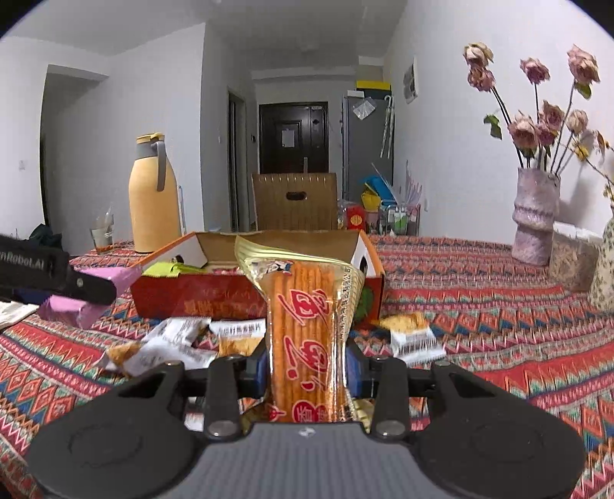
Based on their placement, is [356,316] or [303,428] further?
[356,316]

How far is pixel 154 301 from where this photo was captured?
1.099 feet

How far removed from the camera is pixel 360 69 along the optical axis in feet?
10.130

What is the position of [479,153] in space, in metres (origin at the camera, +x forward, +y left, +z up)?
(1.034, -0.777, 0.559)

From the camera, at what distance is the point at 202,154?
2637 millimetres

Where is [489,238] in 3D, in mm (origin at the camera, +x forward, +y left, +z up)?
(1020, -762, 161)

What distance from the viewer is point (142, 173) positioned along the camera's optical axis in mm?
597

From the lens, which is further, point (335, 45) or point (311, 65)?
point (311, 65)

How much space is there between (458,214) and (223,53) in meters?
3.343

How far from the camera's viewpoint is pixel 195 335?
1.001 ft

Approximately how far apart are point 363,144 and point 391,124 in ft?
1.309

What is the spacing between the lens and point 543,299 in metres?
0.376

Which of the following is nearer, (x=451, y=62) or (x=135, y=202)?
(x=135, y=202)

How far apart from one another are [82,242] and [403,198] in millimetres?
3982

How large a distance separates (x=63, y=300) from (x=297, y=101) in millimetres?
5056

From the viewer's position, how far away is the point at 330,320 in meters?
0.118

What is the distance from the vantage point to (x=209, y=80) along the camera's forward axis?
2.456m

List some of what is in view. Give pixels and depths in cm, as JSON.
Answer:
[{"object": "orange stick-snack packet", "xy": [307, 326], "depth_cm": 11.5}]
